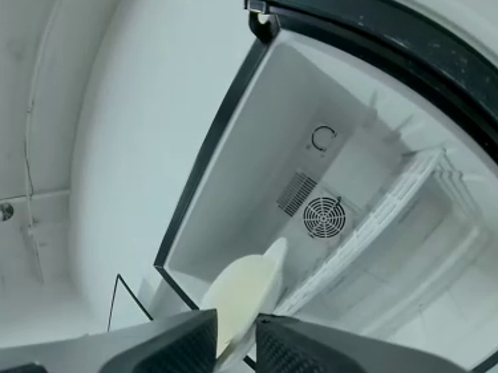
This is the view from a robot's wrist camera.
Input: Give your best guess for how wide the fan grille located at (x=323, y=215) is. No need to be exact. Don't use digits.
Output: seventy-nine millimetres
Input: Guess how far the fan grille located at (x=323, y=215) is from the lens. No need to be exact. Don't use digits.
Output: three hundred sixty-four millimetres
